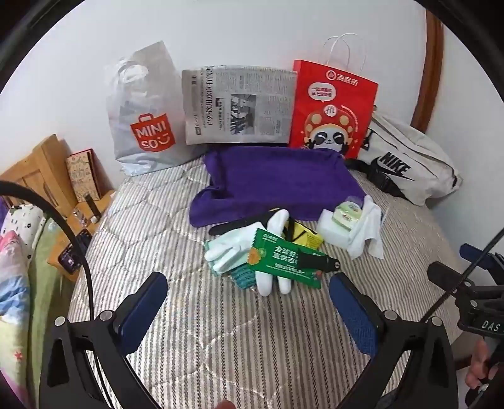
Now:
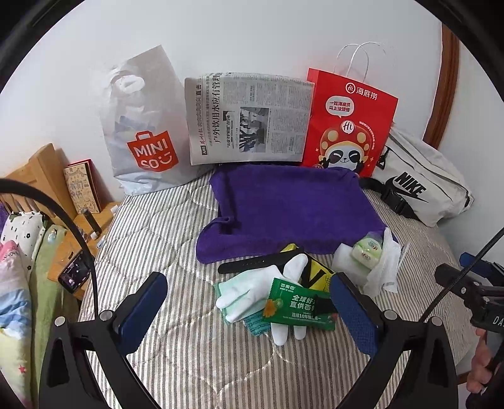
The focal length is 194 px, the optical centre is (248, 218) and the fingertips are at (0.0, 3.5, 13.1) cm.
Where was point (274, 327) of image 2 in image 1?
[258, 277]
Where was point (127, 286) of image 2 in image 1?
[124, 250]
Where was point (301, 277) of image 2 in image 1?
[284, 233]
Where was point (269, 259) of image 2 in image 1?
[255, 218]
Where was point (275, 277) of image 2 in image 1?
[258, 227]
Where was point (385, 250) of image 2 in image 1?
[365, 211]
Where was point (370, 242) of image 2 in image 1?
[351, 205]
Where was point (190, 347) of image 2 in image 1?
[179, 302]
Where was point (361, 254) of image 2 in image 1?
[342, 215]
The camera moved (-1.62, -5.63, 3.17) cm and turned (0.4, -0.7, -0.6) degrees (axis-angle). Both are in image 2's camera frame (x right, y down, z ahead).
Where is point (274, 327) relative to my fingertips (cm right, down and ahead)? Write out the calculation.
Same point in image 1: (258, 277)
Lens distortion: too large to triangulate
Depth ≈ 21.0 cm
Right of the camera ≈ 3.2 cm
Down from the camera ≈ 13.5 cm
Offset = (right, down, depth) − fingertips = (3.2, 13.5, 21.0) − (0.0, 3.5, 13.1) = (3.2, 10.0, 7.9) cm
Between the fingers? no
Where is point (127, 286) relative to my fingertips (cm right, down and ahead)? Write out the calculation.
Same point in image 1: (124, 250)
Lens distortion: too large to triangulate
Depth ≈ 26.2 cm
Right of the camera ≈ -20.3 cm
Down from the camera ≈ 11.4 cm
Offset = (right, down, depth) − fingertips = (-20.3, 11.4, 26.2) − (0.0, 3.5, 13.1) = (-20.3, 7.9, 13.1) cm
Between the fingers? no
